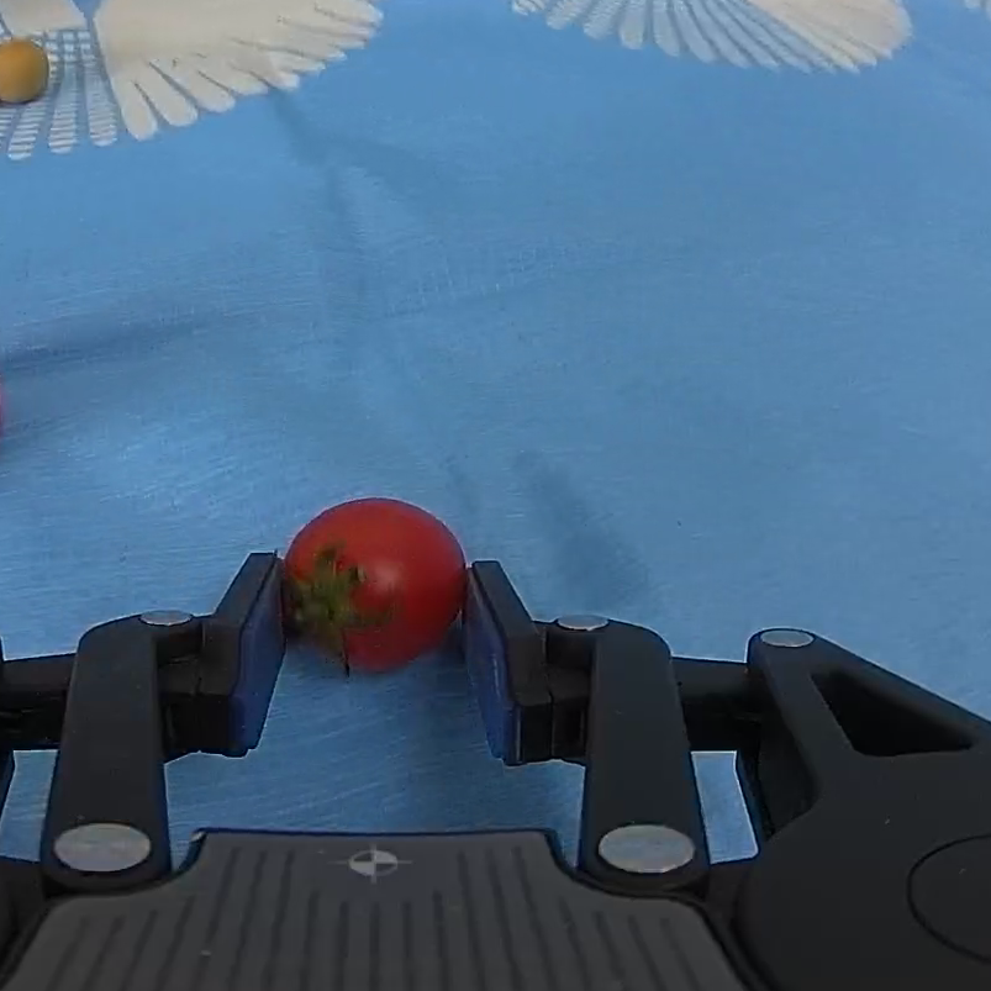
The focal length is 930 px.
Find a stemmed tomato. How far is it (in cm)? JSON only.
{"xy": [378, 583], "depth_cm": 12.6}
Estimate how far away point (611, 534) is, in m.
0.169
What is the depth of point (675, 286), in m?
0.228
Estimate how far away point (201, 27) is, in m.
0.351
